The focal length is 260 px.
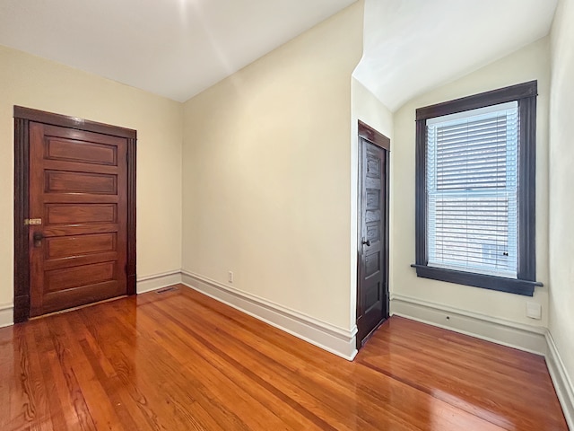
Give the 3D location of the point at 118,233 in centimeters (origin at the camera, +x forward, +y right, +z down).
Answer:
(336, -220, 23)

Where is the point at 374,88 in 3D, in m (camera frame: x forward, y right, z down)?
(2.38, 0.81, -1.18)

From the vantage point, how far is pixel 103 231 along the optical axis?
3.24 metres

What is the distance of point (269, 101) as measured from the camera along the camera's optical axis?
2.65m

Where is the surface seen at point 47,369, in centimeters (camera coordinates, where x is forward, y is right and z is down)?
(189, -176, 113)

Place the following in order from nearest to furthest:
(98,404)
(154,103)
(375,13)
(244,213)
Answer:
(98,404)
(375,13)
(244,213)
(154,103)

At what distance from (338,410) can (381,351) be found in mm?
810

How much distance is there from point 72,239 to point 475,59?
4589 millimetres

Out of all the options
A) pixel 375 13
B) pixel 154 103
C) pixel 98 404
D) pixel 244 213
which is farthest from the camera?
pixel 154 103

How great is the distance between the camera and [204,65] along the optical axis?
9.50 feet

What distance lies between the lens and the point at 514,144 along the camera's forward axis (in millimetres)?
2266

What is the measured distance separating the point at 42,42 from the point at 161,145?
5.00 feet

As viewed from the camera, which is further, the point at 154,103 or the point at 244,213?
the point at 154,103

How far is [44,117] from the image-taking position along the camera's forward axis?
2.77 metres

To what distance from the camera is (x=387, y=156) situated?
277cm

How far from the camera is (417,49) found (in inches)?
84.2

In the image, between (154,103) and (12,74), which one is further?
(154,103)

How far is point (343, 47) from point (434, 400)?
261 centimetres

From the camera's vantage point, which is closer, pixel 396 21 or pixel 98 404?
pixel 98 404

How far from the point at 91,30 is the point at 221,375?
3.15m

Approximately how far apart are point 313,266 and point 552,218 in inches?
73.6

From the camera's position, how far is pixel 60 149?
9.52 feet

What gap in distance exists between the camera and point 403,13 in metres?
1.85
